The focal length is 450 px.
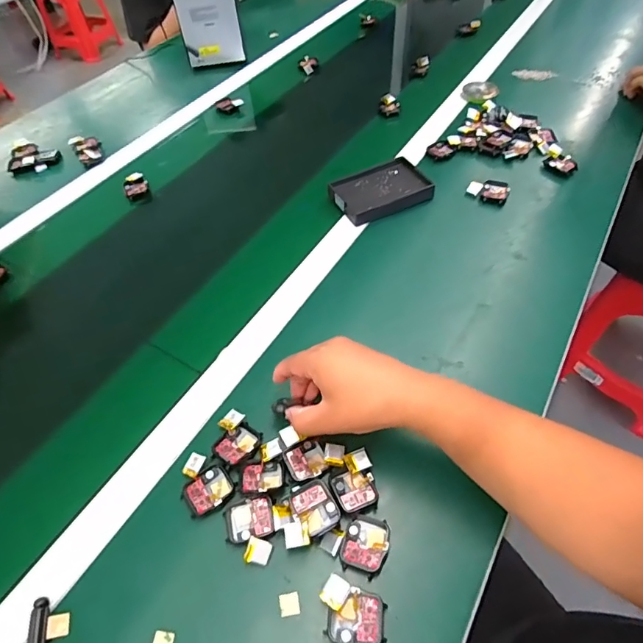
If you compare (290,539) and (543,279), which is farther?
(543,279)

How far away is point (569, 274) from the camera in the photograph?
574mm

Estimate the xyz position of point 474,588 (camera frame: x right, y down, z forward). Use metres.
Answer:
(0.129, 0.225, 0.383)

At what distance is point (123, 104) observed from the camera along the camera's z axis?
3.194ft

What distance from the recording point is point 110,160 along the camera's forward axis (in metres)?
0.809

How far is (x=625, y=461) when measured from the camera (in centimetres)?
34.9

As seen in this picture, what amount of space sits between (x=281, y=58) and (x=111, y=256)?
0.650 meters

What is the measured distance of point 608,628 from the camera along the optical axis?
0.386 metres

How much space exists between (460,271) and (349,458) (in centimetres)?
31.7

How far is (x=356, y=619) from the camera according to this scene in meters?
0.359

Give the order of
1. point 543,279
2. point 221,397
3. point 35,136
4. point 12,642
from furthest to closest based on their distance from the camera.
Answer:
point 35,136
point 543,279
point 221,397
point 12,642

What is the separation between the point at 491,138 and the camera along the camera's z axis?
753mm

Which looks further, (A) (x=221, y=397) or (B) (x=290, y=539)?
(A) (x=221, y=397)

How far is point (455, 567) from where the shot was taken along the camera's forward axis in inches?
15.45

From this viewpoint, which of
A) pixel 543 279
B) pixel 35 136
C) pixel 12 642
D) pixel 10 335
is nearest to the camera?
pixel 12 642

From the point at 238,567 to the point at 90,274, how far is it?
49.3 cm

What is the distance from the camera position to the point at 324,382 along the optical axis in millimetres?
403

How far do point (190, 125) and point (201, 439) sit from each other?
62.6cm

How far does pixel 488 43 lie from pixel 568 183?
1.796 ft

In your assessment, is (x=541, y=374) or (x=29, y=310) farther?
(x=29, y=310)

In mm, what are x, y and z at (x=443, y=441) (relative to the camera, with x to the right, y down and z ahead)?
(103, 100, 379)

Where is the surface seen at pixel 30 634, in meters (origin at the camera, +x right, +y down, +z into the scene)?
(-0.230, 0.248, 0.359)

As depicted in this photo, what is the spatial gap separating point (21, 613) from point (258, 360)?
0.301 m
